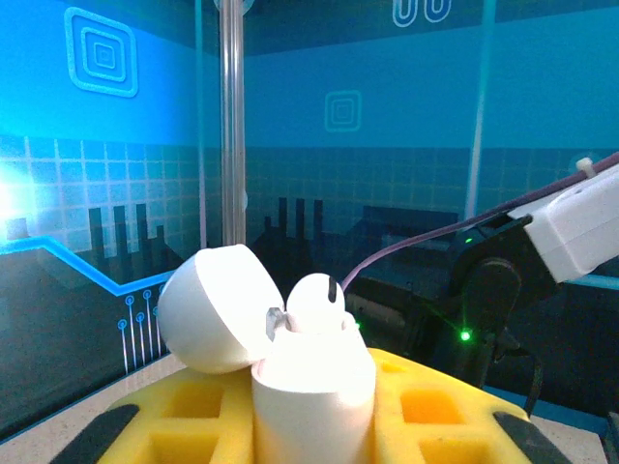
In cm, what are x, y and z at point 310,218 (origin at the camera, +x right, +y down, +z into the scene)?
(0.3, -2.6, 78.5)

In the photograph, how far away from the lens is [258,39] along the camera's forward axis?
77.6 centimetres

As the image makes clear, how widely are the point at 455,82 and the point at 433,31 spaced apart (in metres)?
0.09

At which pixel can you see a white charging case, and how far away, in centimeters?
(314, 388), 5.5 centimeters

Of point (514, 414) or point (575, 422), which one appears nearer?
point (514, 414)

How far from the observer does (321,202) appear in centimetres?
76.9

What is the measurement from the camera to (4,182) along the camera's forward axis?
490mm

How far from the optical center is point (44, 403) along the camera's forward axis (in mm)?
559

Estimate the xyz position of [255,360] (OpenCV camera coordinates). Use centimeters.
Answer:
(-0.9, 2.1, 6.3)

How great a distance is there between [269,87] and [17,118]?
44.4 centimetres

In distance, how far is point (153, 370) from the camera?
0.67m

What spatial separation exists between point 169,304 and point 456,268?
10.06 inches

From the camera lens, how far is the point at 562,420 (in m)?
0.57

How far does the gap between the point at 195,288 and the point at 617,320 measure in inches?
27.44

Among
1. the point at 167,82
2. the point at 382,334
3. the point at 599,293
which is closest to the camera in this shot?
the point at 382,334

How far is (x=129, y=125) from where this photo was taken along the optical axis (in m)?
0.64

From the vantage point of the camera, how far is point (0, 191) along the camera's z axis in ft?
1.60

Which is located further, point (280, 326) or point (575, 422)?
point (575, 422)
